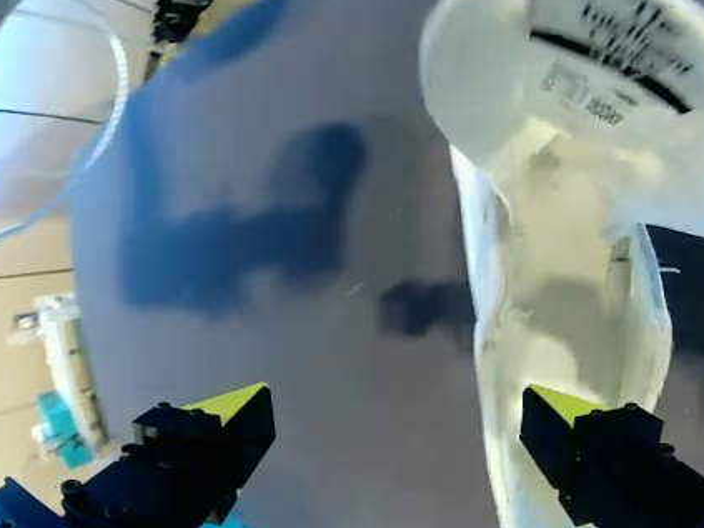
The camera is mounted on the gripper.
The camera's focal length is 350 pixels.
Need to know how much deeper the surface at (395,145) is than the surface at (568,373). Tell me briefly.
=> Just about 0.067 meters.
Now determine: the surface at (300,22) or the surface at (213,200), which is farther from the camera? Answer in a sentence.
=> The surface at (213,200) lies farther out.
What's the as-the-crow-flies distance from the surface at (213,200) to the surface at (300,22)? Tell me briefly.
=> Around 0.186 meters.
From the camera, how far is the surface at (483,447)? Tell me briefly.
=> Somewhere near 0.213 meters.
How much larger is the depth of the surface at (120,433) than that of the surface at (175,172)? Tell me briefly.
=> Around 0.218 meters deeper.
